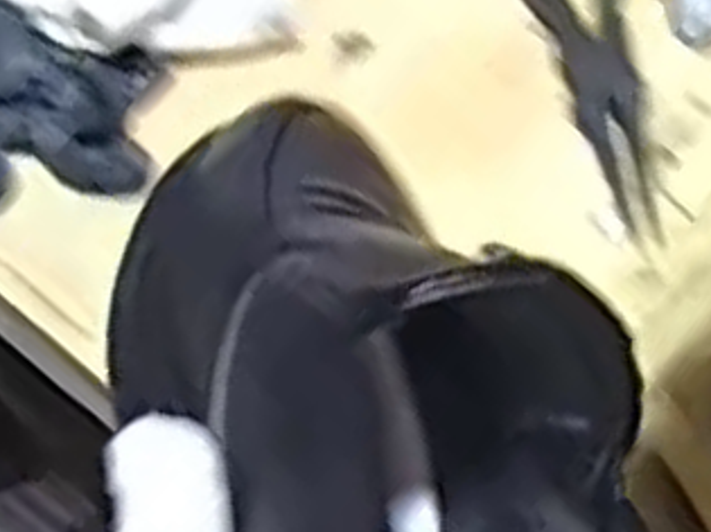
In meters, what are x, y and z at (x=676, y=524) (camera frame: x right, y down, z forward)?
(0.085, 0.069, 0.425)

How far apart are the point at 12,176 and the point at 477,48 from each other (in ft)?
0.52

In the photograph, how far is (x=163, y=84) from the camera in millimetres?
550

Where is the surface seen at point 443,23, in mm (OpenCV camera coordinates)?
(31, -83, 560)

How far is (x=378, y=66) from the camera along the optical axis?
1.826ft

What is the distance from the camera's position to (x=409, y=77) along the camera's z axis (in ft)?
1.80

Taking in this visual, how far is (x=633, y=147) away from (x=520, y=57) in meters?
0.06

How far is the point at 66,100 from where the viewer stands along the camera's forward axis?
54.3 centimetres

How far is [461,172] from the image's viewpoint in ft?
1.67

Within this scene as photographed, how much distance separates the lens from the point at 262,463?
31.3cm

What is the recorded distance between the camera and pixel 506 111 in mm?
528

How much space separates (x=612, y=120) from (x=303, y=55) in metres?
0.11

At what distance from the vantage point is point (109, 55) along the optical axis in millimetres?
537

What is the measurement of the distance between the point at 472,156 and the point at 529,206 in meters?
0.03

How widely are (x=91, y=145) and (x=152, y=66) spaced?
0.107ft

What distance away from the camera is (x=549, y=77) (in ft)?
1.76

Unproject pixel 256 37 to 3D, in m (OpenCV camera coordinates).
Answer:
(-0.032, -0.076, 0.553)
